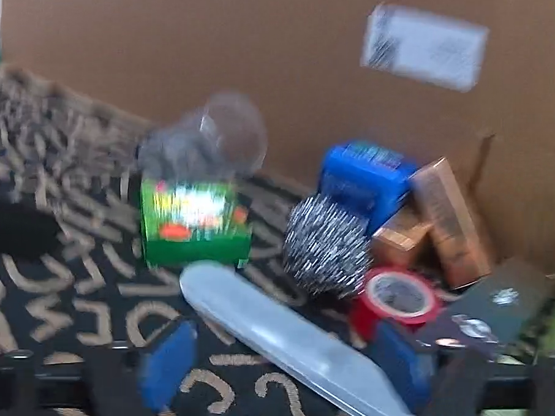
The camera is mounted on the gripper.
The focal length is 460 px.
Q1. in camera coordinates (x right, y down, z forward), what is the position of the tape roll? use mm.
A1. (63, 43, 237)

